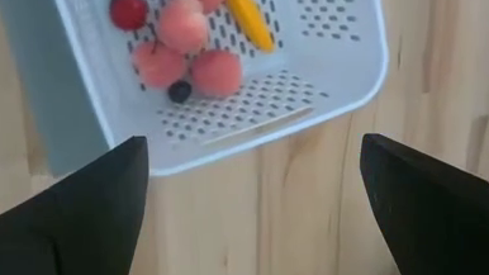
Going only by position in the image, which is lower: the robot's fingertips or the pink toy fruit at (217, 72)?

the robot's fingertips

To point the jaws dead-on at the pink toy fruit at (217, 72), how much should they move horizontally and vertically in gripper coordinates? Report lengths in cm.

left by 1.1 centimetres and down by 2.9 centimetres

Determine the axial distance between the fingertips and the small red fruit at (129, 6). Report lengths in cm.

14.7 centimetres

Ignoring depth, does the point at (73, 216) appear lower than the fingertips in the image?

yes

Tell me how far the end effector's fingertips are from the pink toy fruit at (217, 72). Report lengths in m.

0.144 metres

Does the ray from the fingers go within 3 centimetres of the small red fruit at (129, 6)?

no

